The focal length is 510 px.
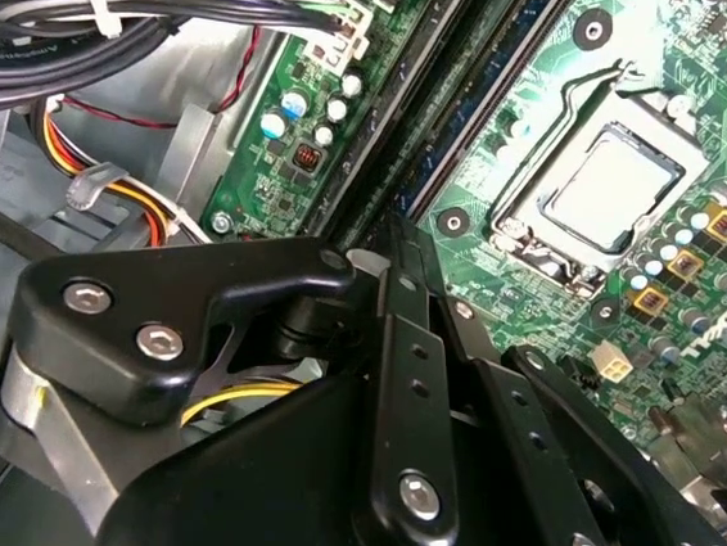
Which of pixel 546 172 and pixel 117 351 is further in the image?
pixel 546 172

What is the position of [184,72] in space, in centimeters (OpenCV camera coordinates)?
(-6.3, -7.0, 17.8)

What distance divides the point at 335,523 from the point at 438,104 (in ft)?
0.444

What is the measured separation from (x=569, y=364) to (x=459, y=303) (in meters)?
0.107

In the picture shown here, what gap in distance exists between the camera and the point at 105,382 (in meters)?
0.069

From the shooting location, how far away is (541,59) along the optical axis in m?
0.161

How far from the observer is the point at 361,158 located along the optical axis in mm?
153

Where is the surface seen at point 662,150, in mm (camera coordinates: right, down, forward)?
(100, -41, 169)

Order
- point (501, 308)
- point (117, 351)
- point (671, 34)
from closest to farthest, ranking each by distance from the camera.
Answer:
1. point (117, 351)
2. point (671, 34)
3. point (501, 308)

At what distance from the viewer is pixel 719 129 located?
0.170 metres

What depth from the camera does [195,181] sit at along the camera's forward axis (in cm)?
18.9

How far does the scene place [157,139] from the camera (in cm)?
18.8

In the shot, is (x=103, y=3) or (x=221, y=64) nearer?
(x=103, y=3)

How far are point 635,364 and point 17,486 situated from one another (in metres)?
0.242

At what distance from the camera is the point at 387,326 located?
0.322ft

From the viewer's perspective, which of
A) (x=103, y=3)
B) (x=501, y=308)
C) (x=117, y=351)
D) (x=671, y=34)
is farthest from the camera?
(x=501, y=308)

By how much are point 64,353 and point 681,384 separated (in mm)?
243

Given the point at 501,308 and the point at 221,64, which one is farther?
the point at 501,308

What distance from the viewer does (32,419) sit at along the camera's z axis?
0.076m

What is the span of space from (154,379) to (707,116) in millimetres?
187

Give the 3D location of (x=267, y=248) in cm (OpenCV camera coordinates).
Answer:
(-2.0, -0.5, 10.9)

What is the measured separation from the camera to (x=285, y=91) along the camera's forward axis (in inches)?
6.44

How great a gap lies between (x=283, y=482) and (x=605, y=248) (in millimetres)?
162
